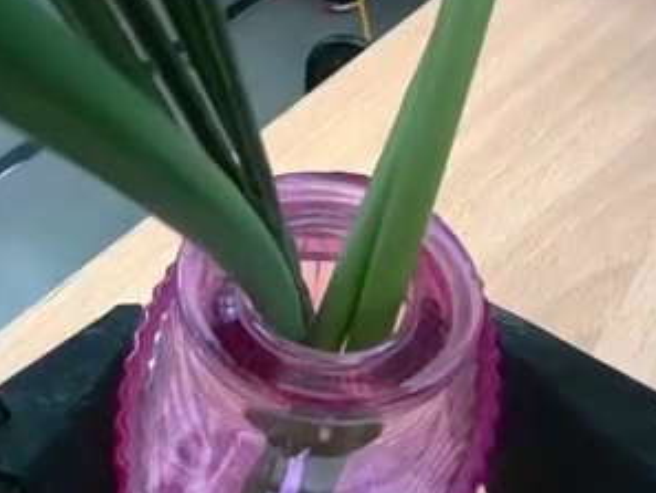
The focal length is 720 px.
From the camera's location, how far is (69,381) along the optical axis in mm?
76

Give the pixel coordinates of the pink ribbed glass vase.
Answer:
(305, 407)

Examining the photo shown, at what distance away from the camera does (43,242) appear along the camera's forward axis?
63.09 inches

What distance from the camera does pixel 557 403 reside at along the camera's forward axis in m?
0.081

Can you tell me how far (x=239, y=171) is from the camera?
2.59 inches

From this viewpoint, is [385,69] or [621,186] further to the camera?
[385,69]

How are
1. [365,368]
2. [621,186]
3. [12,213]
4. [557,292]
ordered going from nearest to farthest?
[365,368] < [557,292] < [621,186] < [12,213]

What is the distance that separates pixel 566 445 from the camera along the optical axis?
7.9 centimetres

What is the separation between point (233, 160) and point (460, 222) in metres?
0.154

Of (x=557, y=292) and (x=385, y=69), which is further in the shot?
(x=385, y=69)

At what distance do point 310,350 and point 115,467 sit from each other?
27 mm

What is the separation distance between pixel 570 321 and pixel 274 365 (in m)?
0.125

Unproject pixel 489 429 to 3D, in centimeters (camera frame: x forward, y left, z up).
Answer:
(8.8, -1.8, -2.1)

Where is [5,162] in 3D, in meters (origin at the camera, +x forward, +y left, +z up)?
(1.810, 0.868, 0.225)

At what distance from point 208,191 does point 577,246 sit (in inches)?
6.47

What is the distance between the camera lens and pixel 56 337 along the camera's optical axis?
0.175 meters

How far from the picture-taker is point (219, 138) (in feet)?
0.207

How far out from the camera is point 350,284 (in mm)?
83
